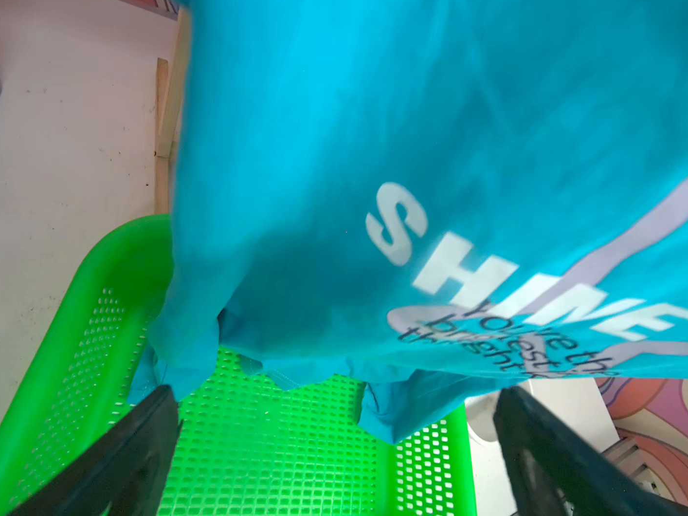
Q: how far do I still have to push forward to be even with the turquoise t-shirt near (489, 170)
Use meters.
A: 0.015 meters
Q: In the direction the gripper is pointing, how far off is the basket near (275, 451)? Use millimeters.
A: 129 millimeters
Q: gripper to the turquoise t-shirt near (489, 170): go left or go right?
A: Right
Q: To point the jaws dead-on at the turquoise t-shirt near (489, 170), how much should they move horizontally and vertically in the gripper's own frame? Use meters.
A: Right: 0.038 meters; up: 0.062 meters
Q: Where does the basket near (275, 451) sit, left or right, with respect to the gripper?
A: Left
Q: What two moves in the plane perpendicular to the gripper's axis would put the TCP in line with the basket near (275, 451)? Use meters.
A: Left: 0.058 meters; down: 0.251 meters
